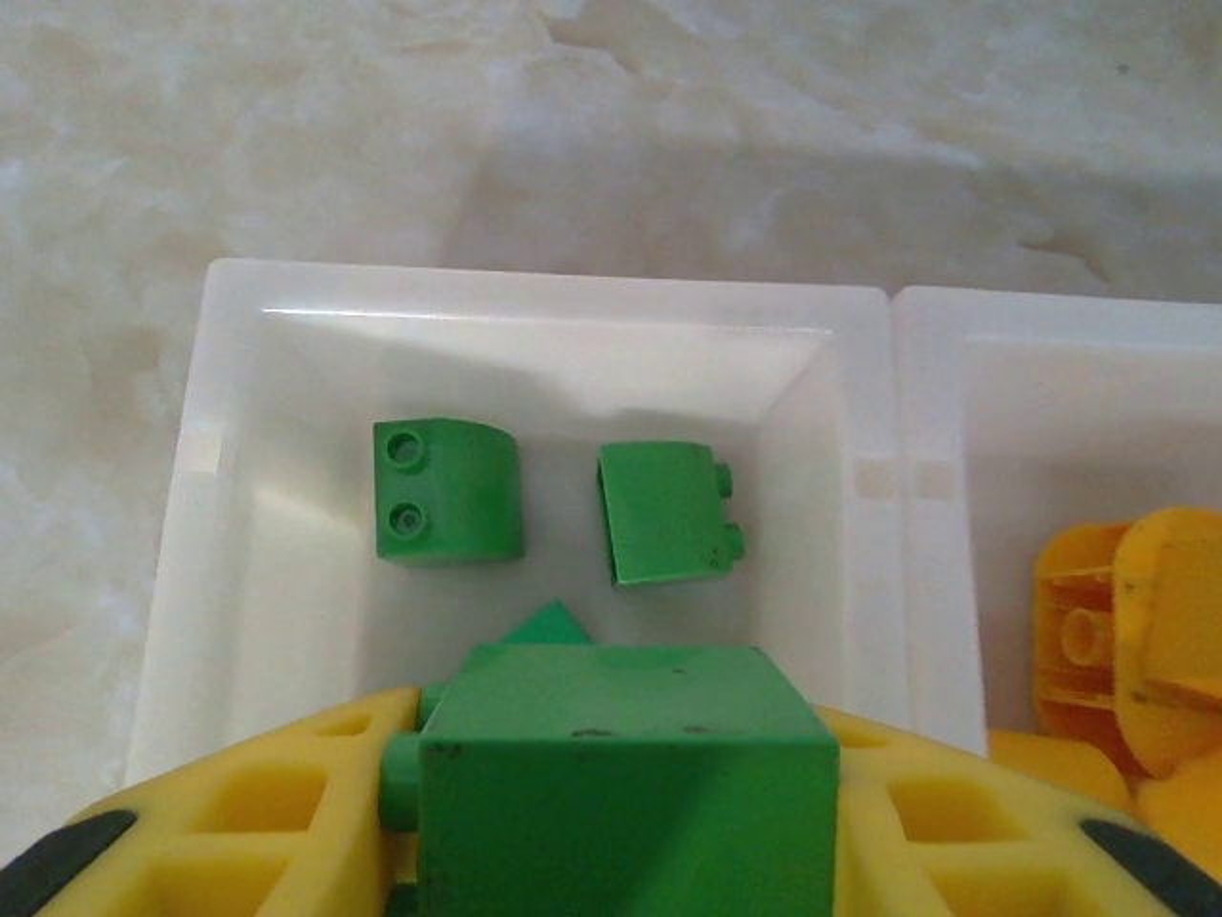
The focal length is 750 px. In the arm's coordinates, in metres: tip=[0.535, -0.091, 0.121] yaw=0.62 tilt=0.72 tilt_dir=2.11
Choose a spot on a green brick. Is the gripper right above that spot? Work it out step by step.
Green brick: pixel (631, 755)
Going straight down, the gripper lands at: (604, 739)
Error right in the image ≈ 0.000 m
Error up in the image ≈ 0.002 m
Image right, in the arm's axes = (cos(yaw), sin(yaw)) = (cos(0.62), sin(0.62)) = (0.814, 0.581)
Image up, in the arm's axes = (-sin(yaw), cos(yaw)) = (-0.581, 0.814)
Move = error right * image right + error up * image up = 0.000 * (0.814, 0.581) + 0.002 * (-0.581, 0.814) = (-0.001, 0.002) m
New position = tip + move = (0.535, -0.091) + (-0.001, 0.002) = (0.534, -0.089) m
Distance to move = sqrt((-0.001)^2 + 0.002^2) = 0.002 m
Lined up (within 0.02 m)? 0.002 < 0.02, so yes
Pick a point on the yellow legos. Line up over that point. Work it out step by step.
Yellow legos: pixel (1127, 612)
Going straight down, the gripper lands at: (604, 739)
Error right in the image ≈ 0.121 m
Error up in the image ≈ 0.021 m
Image right, in the arm's axes = (cos(yaw), sin(yaw)) = (cos(0.62), sin(0.62)) = (0.814, 0.581)
Image up, in the arm's axes = (-sin(yaw), cos(yaw)) = (-0.581, 0.814)
Move = error right * image right + error up * image up = 0.121 * (0.814, 0.581) + 0.021 * (-0.581, 0.814) = (0.086, 0.087) m
New position = tip + move = (0.535, -0.091) + (0.086, 0.087) = (0.621, -0.004) m
Distance to move = sqrt(0.086^2 + 0.087^2) = 0.122 m
Lined up before moving (within 0.02 m)? 0.122 >= 0.02, so no
